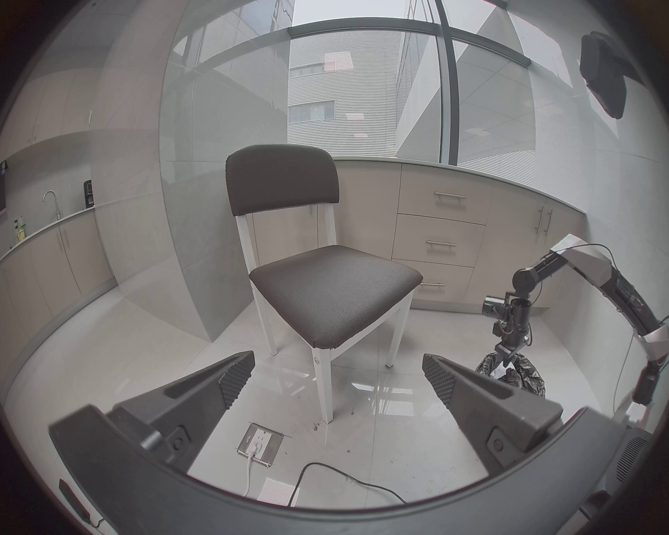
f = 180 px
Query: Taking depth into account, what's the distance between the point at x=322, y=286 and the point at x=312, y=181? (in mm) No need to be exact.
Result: 370
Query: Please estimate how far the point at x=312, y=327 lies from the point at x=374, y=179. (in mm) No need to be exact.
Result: 690
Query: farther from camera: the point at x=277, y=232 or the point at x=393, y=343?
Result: point at x=277, y=232
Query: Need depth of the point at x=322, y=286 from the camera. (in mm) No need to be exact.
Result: 414
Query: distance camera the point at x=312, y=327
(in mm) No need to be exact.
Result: 301
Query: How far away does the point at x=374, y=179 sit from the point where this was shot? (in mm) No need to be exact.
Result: 737
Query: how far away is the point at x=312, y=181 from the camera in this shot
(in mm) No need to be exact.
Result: 567
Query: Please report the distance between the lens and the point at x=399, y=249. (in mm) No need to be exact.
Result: 853
